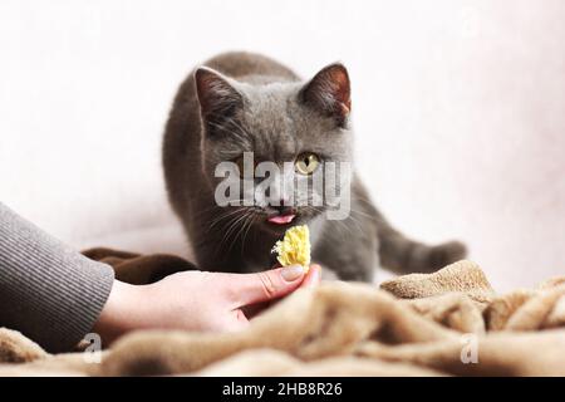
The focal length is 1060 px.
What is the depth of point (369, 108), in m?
1.094
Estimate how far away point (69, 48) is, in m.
1.055
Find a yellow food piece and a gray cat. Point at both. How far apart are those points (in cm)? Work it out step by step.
Yellow food piece: at (294, 248), depth ~ 71.1 cm
Gray cat: at (276, 136), depth ~ 76.4 cm
Offset across the image ~ 7.9 cm
Depth offset = 76.4 - 71.1 = 5.3 cm
Straight-line distance = sqrt(offset across the image**2 + depth offset**2) = sqrt(7.9**2 + 5.3**2) = 9.5 cm
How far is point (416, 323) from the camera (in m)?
0.586
